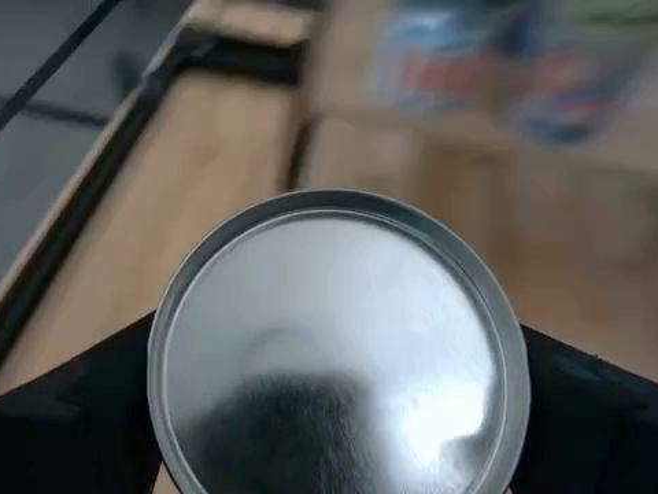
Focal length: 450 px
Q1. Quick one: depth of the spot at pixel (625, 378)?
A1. About 7.4 cm.

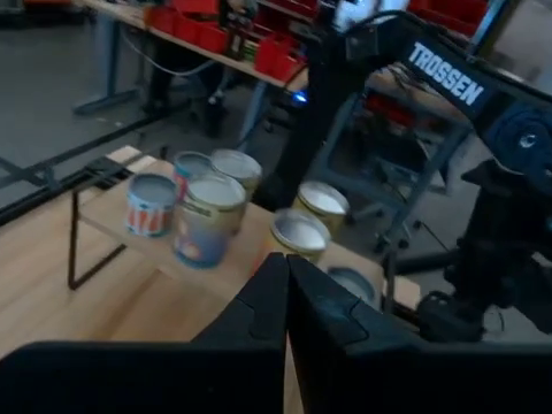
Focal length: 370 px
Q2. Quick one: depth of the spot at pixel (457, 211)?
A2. About 339.2 cm.

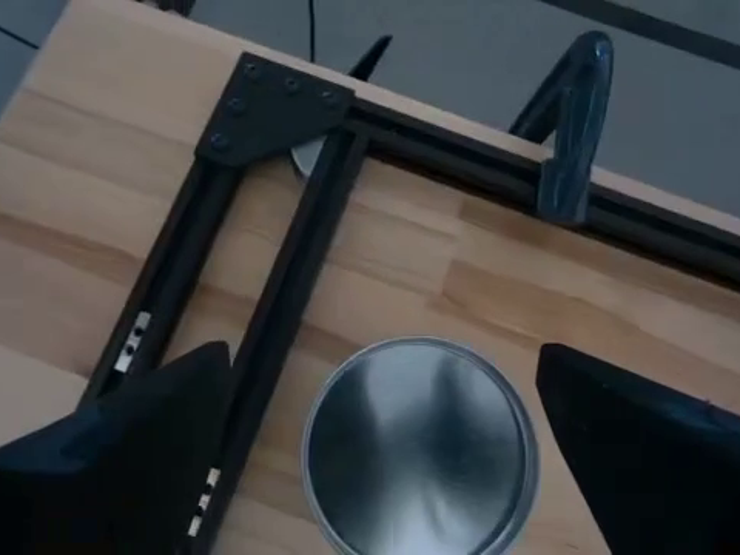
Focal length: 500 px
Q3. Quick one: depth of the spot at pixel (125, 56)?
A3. About 24.6 cm.

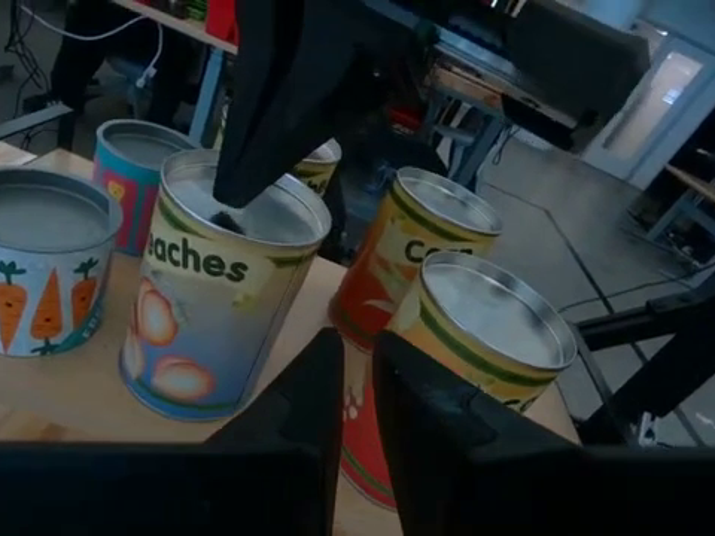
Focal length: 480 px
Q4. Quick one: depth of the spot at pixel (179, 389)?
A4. About 18.3 cm.

